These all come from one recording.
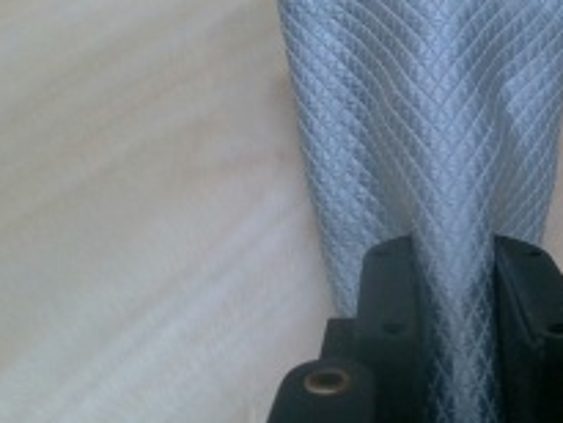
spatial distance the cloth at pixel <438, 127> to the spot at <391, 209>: 1.8 cm.
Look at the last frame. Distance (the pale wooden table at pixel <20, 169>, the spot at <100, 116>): 2.4 cm.
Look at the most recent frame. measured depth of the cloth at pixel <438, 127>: 9.7 cm.
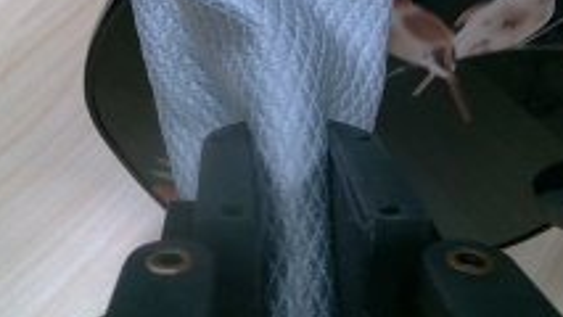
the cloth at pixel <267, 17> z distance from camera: 8.7 cm.
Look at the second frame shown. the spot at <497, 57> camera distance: 17.0 cm.
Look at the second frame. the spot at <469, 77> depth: 17.8 cm.
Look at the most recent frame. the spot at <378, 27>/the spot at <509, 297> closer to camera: The spot at <509, 297>.
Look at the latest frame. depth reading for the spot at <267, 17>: 8.7 cm.
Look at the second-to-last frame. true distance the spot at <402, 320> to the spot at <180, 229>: 9.7 cm.
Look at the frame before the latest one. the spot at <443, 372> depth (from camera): 8.8 cm.
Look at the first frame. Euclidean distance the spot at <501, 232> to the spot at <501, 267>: 1.8 cm.
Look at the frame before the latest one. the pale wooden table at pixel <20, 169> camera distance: 17.2 cm.
